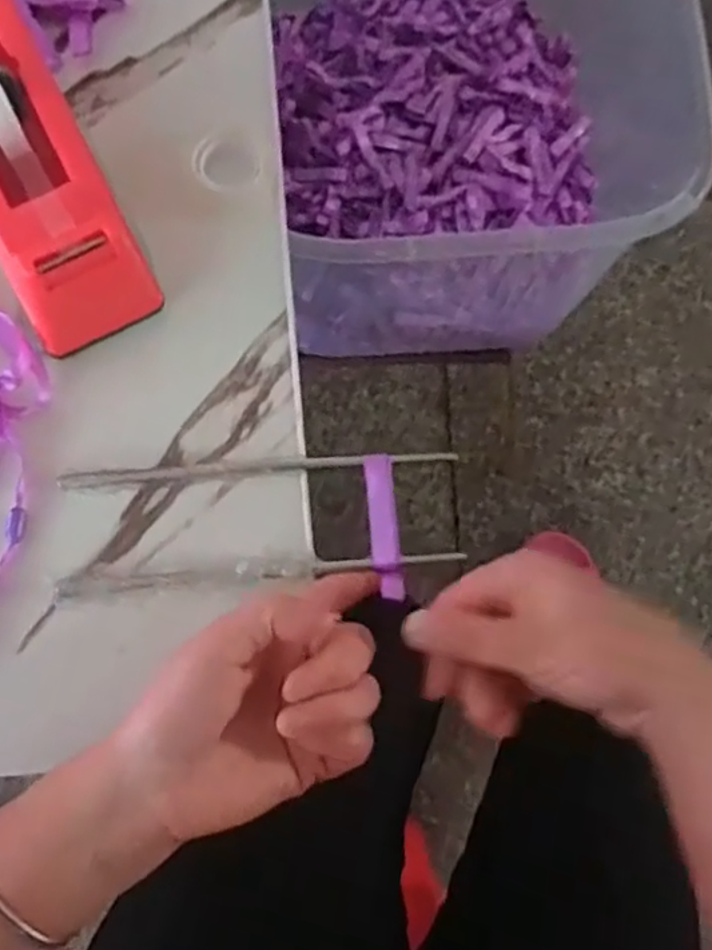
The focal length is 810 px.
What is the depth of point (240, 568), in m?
0.36
